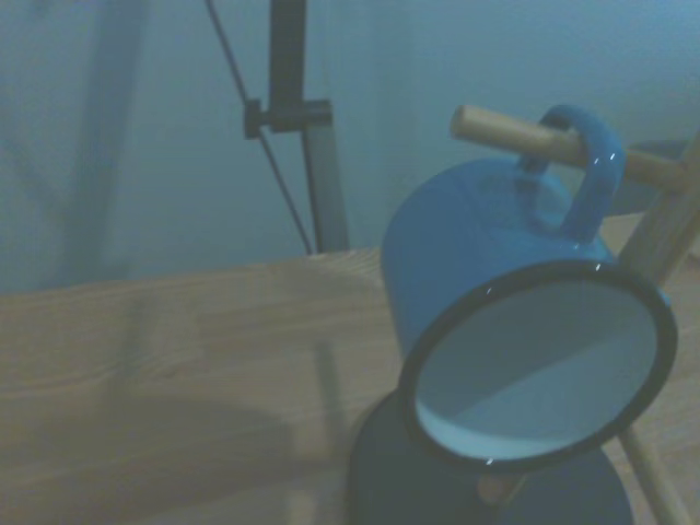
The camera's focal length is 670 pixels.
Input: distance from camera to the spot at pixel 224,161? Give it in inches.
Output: 31.7 inches
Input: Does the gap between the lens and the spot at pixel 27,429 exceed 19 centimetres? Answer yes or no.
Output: yes
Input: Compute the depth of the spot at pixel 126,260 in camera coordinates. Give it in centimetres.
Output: 85.3 centimetres
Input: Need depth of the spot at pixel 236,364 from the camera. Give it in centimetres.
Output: 41.9 centimetres
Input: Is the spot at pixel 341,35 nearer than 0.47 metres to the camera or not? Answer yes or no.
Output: no
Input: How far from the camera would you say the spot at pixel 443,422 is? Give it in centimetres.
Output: 24.1 centimetres
